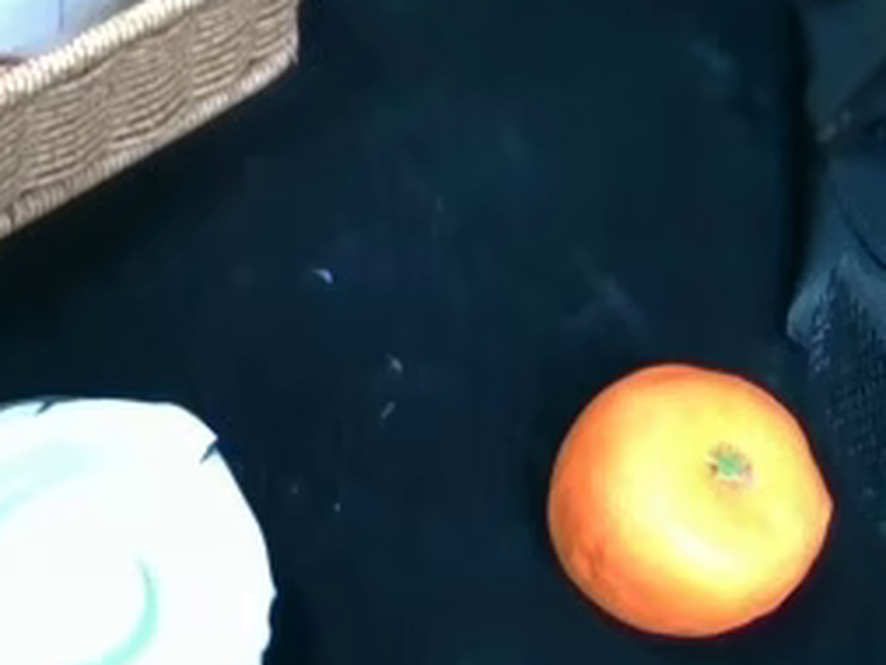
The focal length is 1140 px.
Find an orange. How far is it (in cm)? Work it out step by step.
Location: (688, 484)
Edges: (589, 405), (782, 598)
Size in pixels = sqrt((782 - 589)^2 + (598 - 405)^2) = 273 px
True size ≈ 7.1 cm
Depth = focal length * true size / size in pixels = 1140 * 7.1 / 273 = 29.6 cm
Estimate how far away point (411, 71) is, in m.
0.407
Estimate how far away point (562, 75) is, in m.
0.419
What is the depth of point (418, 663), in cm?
31.3
